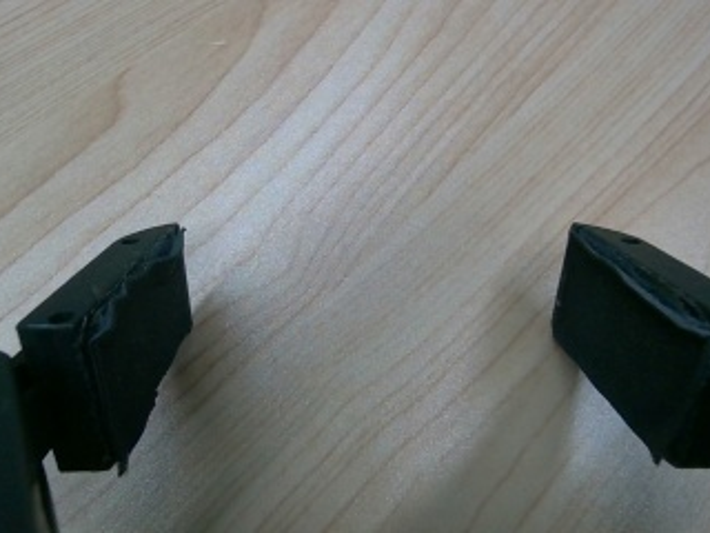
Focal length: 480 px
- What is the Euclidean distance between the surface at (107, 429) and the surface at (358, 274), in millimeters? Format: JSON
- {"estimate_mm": 59}
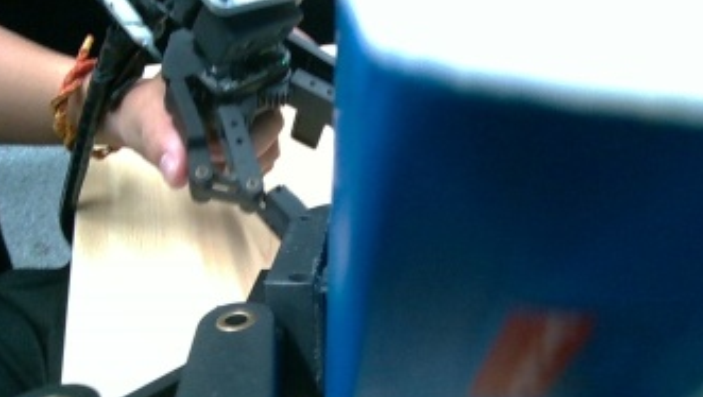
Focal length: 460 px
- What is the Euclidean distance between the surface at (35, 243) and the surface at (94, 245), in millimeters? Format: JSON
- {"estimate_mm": 1065}
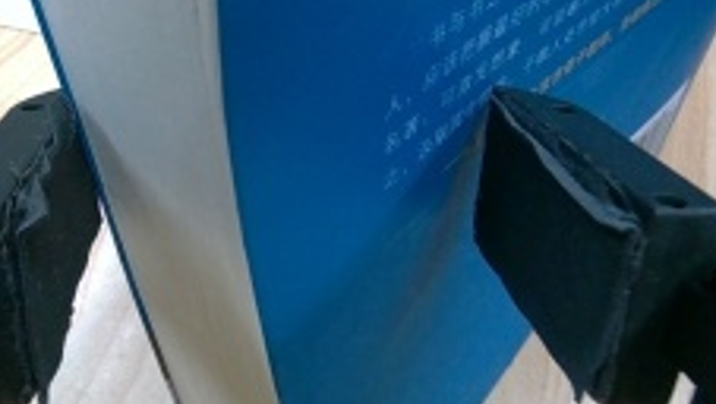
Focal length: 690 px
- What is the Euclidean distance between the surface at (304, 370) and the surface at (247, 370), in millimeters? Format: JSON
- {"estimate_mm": 7}
